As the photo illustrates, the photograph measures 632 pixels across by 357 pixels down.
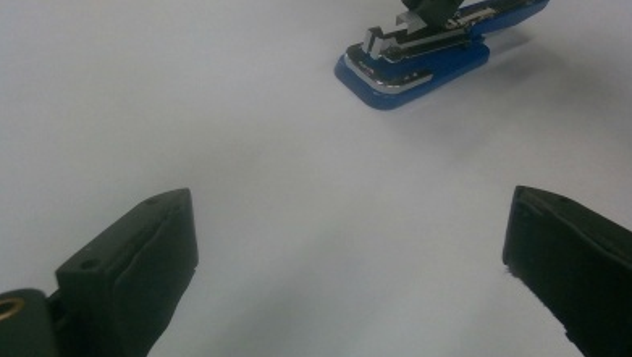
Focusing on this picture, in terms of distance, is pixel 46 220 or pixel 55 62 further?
pixel 55 62

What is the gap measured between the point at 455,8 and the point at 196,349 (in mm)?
236

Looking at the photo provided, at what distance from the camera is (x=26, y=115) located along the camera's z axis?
0.650ft

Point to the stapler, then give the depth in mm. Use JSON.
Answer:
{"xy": [412, 63], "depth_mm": 250}

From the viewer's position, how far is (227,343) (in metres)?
0.138

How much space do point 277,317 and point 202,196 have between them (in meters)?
0.072

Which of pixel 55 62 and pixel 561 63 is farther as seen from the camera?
pixel 561 63

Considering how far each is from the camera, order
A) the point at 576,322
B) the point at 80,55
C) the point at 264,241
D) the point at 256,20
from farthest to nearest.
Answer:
the point at 256,20, the point at 80,55, the point at 264,241, the point at 576,322

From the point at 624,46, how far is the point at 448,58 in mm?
232

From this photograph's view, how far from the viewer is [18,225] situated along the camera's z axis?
0.157 metres

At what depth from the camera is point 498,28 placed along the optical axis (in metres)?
0.293

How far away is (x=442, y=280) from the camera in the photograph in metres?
0.167

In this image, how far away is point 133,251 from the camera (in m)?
0.064

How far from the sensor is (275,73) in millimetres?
251

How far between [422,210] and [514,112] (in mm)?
131

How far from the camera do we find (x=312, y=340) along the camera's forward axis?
0.143m

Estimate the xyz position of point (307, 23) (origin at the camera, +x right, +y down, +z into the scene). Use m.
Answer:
(-0.007, -0.132, 0.300)

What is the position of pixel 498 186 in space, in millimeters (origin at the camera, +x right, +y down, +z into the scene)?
(110, 5, 210)
